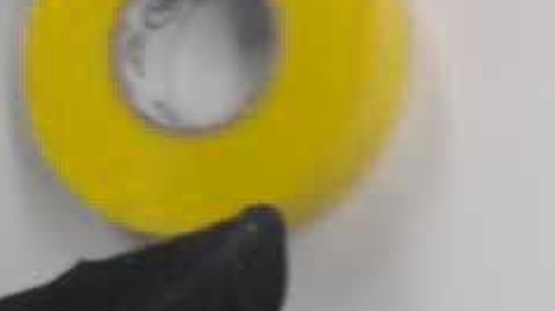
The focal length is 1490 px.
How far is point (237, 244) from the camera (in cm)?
15.1
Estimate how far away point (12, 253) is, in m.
0.313
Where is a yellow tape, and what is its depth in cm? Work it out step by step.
Pixel: (324, 111)
Edge pixels: (26, 46), (406, 46)
Apparent size = 406 - 26 = 380 px
Physical size ≈ 7.6 cm
Distance from the camera = focal length × physical size / apparent size = 1490 × 7.6 / 380 = 29.8 cm
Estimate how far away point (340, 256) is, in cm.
29.5
